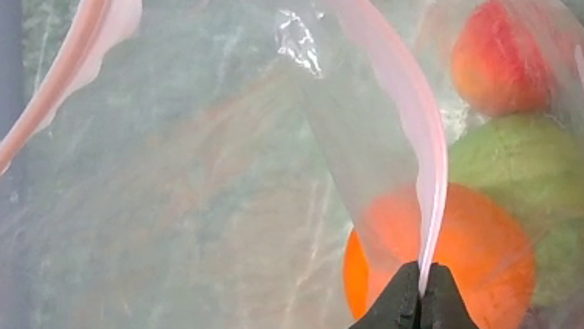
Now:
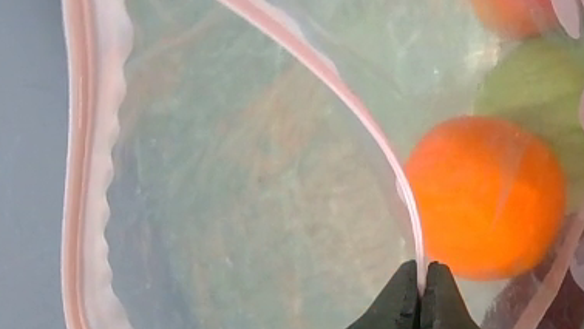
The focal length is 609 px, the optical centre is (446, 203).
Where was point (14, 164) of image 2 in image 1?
out of view
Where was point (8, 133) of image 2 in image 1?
out of view
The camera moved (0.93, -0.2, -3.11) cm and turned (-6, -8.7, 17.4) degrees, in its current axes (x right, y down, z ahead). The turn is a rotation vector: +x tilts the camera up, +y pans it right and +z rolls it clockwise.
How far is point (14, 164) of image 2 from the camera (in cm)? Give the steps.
Match in image 1: out of view, so can't triangulate
Depth ≈ 61.5 cm
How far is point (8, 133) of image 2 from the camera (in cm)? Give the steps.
Match in image 1: out of view, so can't triangulate
Depth ≈ 61.7 cm
